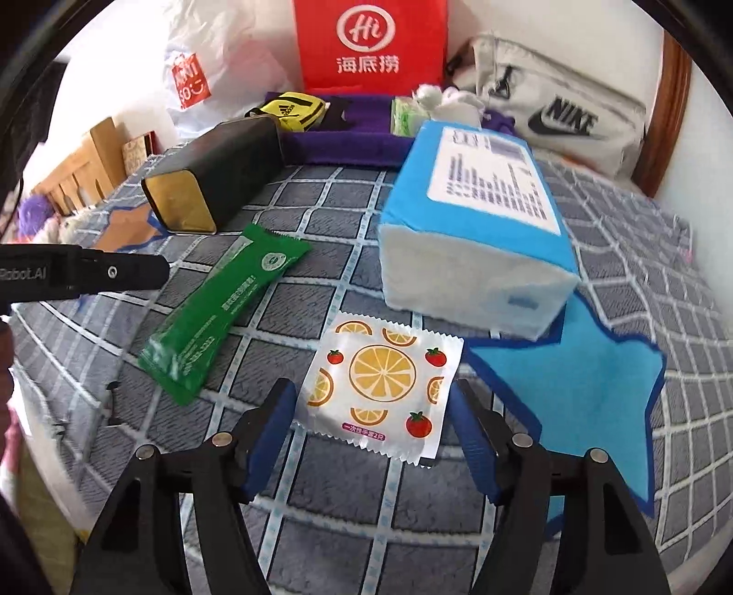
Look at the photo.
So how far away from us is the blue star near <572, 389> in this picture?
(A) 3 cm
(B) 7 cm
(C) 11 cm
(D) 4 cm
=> C
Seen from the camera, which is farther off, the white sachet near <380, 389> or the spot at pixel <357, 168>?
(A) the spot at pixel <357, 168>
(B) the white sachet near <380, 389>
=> A
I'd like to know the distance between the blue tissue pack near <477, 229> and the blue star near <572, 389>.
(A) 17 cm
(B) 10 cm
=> B
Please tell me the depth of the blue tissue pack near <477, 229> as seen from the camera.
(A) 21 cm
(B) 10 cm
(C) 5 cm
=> B
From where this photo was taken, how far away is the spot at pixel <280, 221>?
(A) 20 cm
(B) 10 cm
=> A
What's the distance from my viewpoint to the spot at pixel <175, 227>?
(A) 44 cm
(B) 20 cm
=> B
